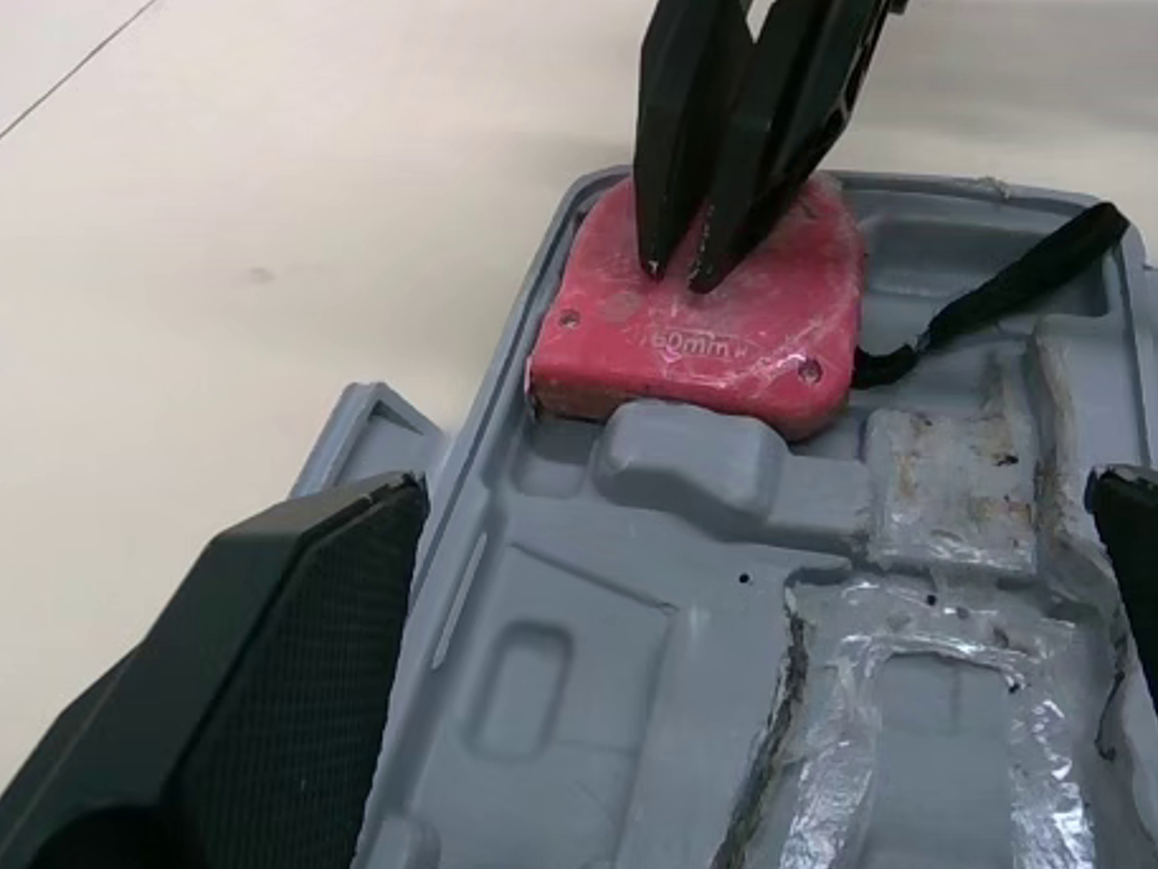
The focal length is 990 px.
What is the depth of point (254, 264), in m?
0.256
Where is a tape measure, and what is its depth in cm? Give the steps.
Position in the image: (700, 330)
Edge pixels: (561, 284), (861, 314)
Apparent span = √((861 − 561)² + (314 − 284)²) = 301 px
True span ≈ 5.9 cm
Distance = focal length × true span ÷ apparent span = 990 × 5.9 ÷ 301 = 19.4 cm
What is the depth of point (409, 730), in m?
0.152
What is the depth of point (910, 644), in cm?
16.0
